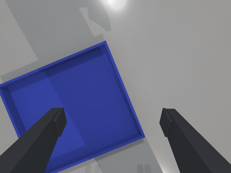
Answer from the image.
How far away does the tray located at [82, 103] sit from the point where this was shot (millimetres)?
It's about 231 millimetres away.

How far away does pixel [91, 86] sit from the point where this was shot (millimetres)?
It's about 230 millimetres away.

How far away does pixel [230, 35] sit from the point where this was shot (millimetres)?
It's about 230 millimetres away.

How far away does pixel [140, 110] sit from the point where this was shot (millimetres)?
It's about 233 millimetres away.

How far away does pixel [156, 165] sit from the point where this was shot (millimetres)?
It's about 235 millimetres away.

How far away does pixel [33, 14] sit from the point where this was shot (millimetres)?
It's about 232 millimetres away.

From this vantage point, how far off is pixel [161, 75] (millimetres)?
Close to 232 millimetres.

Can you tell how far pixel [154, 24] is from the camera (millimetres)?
Roughly 231 millimetres.

